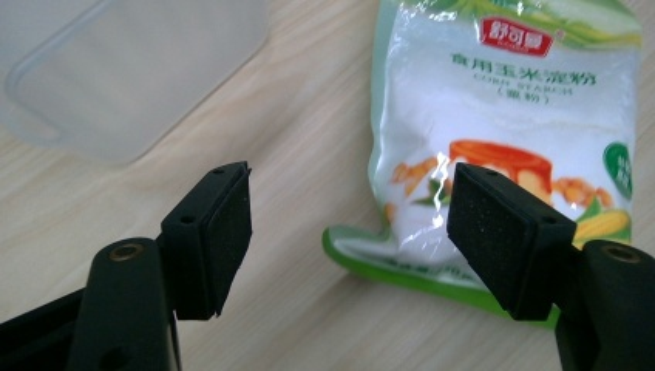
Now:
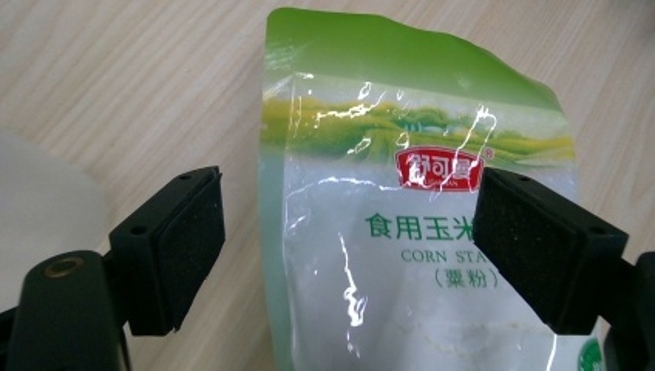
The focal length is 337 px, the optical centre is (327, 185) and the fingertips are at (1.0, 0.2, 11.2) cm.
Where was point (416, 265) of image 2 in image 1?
[483, 82]
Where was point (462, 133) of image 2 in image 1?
[539, 16]
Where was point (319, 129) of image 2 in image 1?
out of view
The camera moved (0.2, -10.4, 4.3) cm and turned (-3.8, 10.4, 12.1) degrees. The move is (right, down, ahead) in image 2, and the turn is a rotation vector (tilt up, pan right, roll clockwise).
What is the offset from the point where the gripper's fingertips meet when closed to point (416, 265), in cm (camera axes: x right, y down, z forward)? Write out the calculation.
In image 1: (483, 82)
Lens distortion: small
With the camera's turn undone = (483, 82) rotated by (3.8, -10.4, -12.1) degrees = (391, 41)
Shift in y = 41 - 265 = -224 px
Pixels from centre = 41 - 185 = -144 px
Depth = (focal length * move down - pixels from centre * move ahead) / shift = (337 * (-10.4) - (-144) * 4.3) / (-224) = (-3504.8 - (-619.2)) / (-224) = -2885.6 / (-224) = 12.9 cm
Right of the camera = (x - centre x) * depth / focal length = (416 - 327) * 12.9 / 337 = 3.4 cm
Down from the camera = (y - centre y) * depth / focal length = (265 - 185) * 12.9 / 337 = 3.1 cm
Offset = (right, down, depth) - fingertips = (3.4, 3.1, 12.9) - (1.0, 0.2, 11.2) = (2.4, 2.9, 1.7) cm
Between the fingers? no
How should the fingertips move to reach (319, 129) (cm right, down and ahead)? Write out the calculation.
In image 1: out of view, so can't triangulate
Depth by eye: about 13.3 cm
Right of the camera = (x - centre x) * depth / focal length = (319 - 327) * 13.3 / 337 = -0.3 cm
Down from the camera = (y - centre y) * depth / focal length = (129 - 185) * 13.3 / 337 = -2.2 cm
Offset = (right, down, depth) - fingertips = (-0.3, -2.2, 13.3) - (1.0, 0.2, 11.2) = (-1.3, -2.4, 2.1) cm
Between the fingers? no
